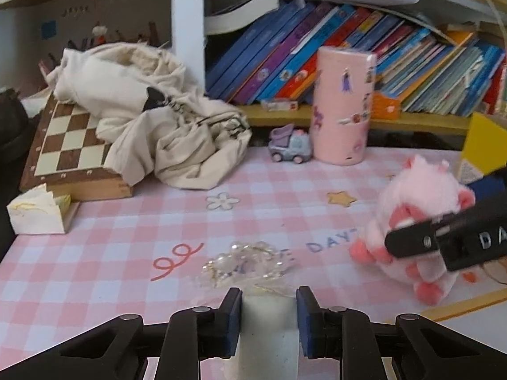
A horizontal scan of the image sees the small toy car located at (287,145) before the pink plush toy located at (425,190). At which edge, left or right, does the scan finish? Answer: Right.
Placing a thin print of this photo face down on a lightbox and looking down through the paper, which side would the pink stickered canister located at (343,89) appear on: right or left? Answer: Left.
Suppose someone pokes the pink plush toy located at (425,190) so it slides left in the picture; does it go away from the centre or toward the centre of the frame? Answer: Toward the centre.
